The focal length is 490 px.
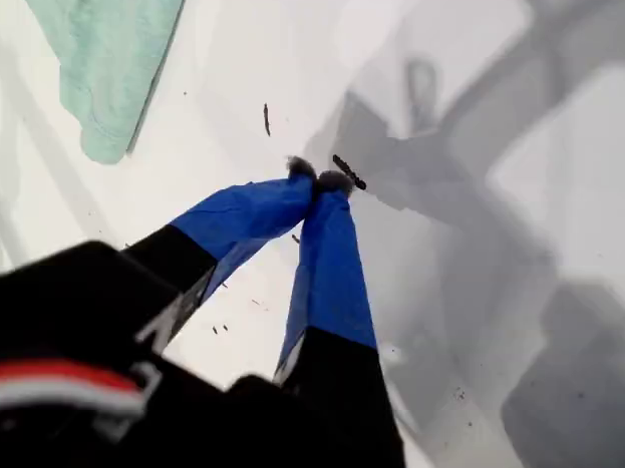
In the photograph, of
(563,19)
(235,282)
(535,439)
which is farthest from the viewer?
(235,282)

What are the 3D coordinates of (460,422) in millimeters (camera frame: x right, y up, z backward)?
(50, -63, -166)

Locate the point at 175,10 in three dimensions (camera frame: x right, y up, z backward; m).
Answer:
(-0.053, 0.086, -0.191)

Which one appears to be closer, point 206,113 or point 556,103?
point 556,103

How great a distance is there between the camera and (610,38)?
106 mm

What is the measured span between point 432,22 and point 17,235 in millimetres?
425

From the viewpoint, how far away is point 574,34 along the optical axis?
0.110m

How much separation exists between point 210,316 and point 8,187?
0.265m

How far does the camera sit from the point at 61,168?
0.324 meters

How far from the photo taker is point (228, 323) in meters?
0.239

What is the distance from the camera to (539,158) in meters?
0.123

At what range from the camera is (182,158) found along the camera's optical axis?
0.226m

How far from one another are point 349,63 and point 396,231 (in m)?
0.054

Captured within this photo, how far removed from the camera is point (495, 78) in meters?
0.123

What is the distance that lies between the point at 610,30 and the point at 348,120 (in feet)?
0.239

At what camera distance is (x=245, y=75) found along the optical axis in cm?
18.0

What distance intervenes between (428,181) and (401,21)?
4.5 centimetres

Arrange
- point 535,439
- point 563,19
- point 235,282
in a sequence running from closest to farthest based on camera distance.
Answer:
point 563,19, point 535,439, point 235,282

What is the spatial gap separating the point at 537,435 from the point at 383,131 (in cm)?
10.3

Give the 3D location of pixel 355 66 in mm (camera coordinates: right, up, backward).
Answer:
(13, 50, -148)

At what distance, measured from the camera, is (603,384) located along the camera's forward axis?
13.2 centimetres

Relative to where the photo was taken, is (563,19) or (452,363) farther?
(452,363)

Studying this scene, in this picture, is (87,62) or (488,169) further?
(87,62)
